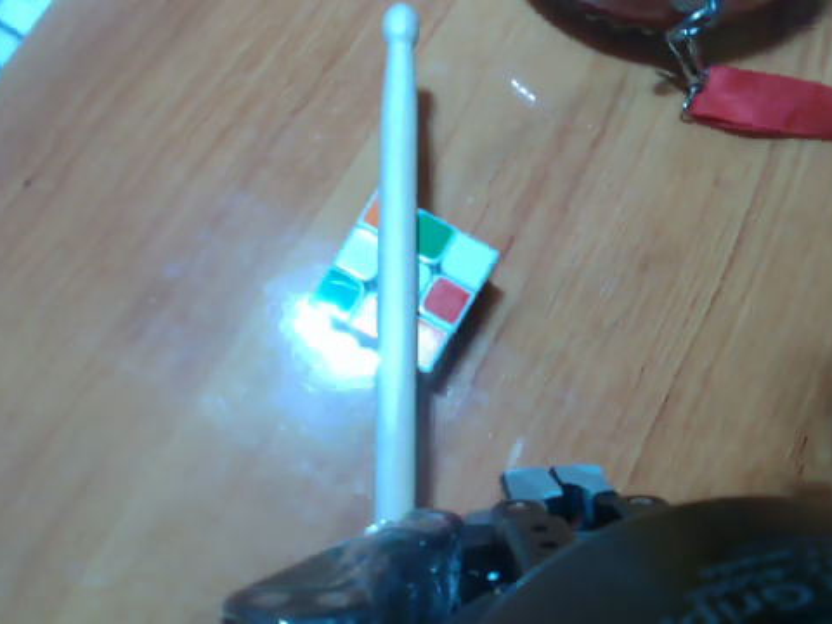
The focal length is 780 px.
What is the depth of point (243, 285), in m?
0.35
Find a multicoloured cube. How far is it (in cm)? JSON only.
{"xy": [458, 259], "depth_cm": 29.4}
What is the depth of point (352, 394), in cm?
34.3
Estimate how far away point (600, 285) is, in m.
0.35
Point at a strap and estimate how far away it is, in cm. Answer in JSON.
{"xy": [754, 103], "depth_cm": 35.3}
